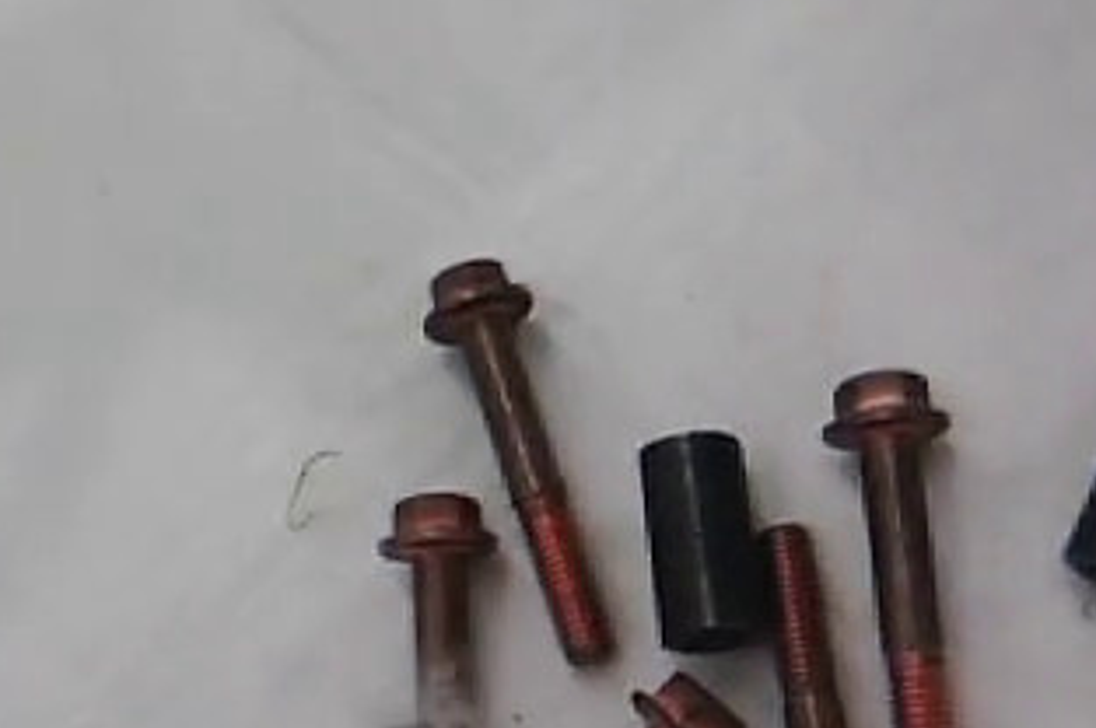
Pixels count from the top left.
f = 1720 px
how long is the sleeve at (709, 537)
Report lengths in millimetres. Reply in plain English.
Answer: The overall length of the sleeve at (709, 537) works out to 37 millimetres.
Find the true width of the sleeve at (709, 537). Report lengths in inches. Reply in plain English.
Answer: The sleeve at (709, 537) measures 0.7 inches across.
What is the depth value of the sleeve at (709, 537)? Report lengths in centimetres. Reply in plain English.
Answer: The distance from the camera to the sleeve at (709, 537) is 27.7 centimetres.
